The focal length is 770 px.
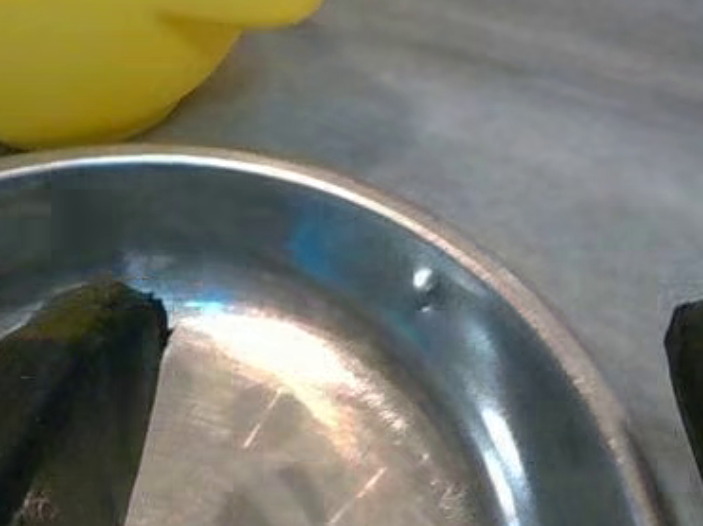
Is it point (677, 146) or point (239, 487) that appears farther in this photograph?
point (677, 146)

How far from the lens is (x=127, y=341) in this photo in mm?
86

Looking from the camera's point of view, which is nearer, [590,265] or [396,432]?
[396,432]

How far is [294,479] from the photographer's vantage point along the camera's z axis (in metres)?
0.123

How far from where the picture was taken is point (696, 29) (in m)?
0.220

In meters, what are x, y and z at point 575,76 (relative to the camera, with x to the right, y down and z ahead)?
(0.059, -0.050, 0.205)

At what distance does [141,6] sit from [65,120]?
3.2 centimetres

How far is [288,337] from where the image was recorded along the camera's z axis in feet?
0.466

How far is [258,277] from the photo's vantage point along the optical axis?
0.477 ft

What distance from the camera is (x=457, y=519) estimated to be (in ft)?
0.387

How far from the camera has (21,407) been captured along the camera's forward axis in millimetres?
65

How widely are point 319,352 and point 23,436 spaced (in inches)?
3.15

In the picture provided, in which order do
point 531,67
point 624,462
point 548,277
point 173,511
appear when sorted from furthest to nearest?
1. point 531,67
2. point 548,277
3. point 173,511
4. point 624,462

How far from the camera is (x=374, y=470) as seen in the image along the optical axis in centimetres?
12.5

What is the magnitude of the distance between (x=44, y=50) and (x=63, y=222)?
1.39 inches

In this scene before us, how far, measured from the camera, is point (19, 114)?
161mm

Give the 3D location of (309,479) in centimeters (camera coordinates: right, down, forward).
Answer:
(-0.7, 3.5, 12.3)

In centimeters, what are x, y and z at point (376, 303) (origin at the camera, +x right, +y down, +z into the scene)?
(0.4, 0.7, 13.6)

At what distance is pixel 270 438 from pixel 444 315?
3.6cm

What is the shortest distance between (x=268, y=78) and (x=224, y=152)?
2.76 inches

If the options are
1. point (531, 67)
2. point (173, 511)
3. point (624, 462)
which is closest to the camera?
point (624, 462)

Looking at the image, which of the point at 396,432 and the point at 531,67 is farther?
the point at 531,67

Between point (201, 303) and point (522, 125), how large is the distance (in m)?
0.093
